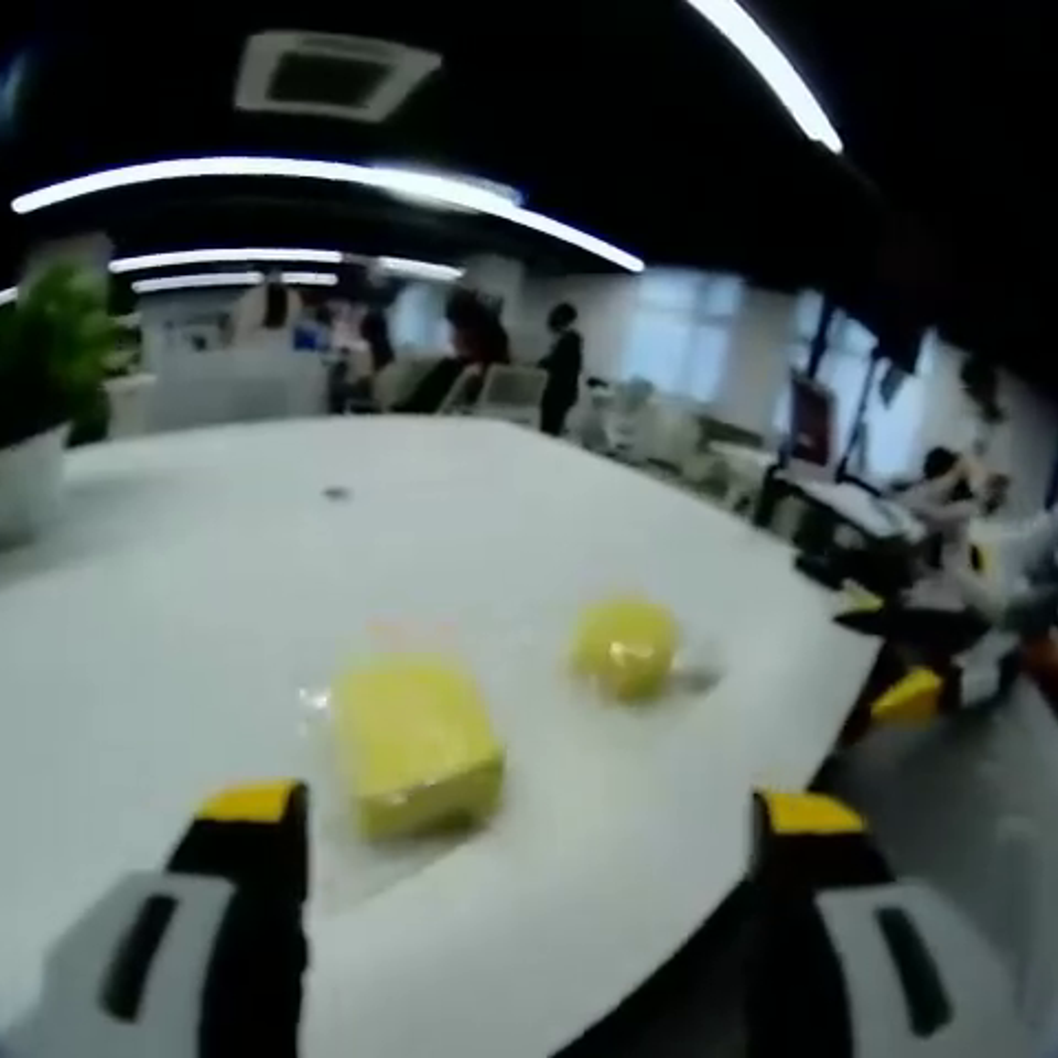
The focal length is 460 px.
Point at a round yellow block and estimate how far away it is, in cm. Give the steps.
Location: (627, 640)
Endpoints: (579, 631), (671, 662)
Size in pixels = sqrt((671 - 579)**2 + (662 - 631)**2) = 97 px
Actual size ~ 7.1 cm
Distance from the camera = focal length * actual size / size in pixels = 460 * 7.1 / 97 = 33.7 cm
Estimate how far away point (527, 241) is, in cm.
450.7
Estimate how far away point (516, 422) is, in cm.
305.3
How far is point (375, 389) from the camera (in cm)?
256.9
